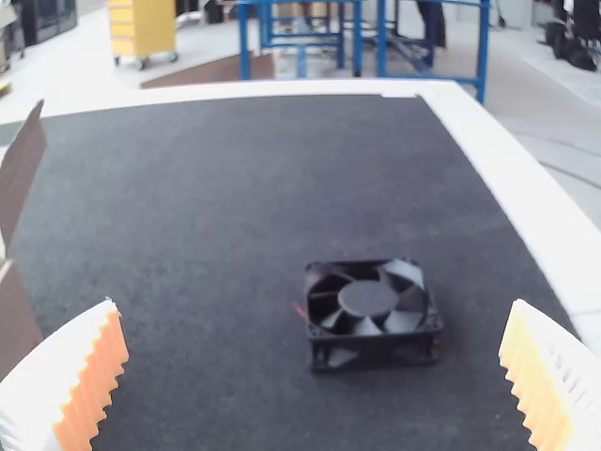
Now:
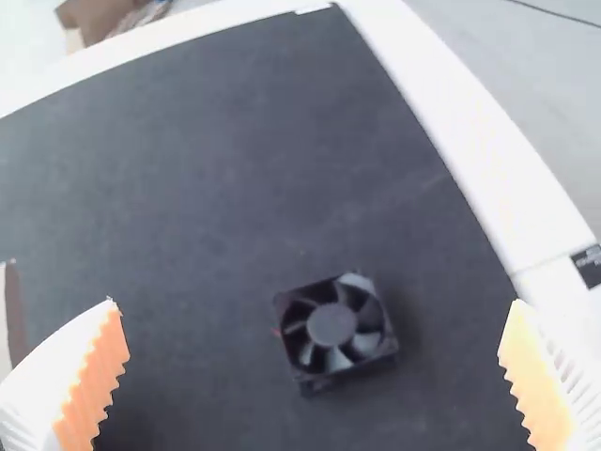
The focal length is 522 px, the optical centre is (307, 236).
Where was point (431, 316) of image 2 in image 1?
[478, 326]
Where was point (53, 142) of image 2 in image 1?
[116, 137]
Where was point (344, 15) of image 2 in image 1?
[426, 105]
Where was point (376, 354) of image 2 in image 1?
[414, 330]
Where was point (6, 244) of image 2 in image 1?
[37, 195]
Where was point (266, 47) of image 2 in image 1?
[347, 112]
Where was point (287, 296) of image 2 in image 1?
[324, 267]
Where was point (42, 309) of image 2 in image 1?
[50, 246]
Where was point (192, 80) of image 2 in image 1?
[270, 121]
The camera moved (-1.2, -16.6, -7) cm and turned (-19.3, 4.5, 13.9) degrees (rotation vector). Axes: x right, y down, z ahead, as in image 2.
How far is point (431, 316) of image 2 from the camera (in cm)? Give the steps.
In image 1: (478, 326)
Lens distortion: too large to triangulate
Depth ≈ 46.6 cm
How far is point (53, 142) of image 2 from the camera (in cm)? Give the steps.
In image 1: (116, 137)
Lens distortion: too large to triangulate
Depth ≈ 74.2 cm
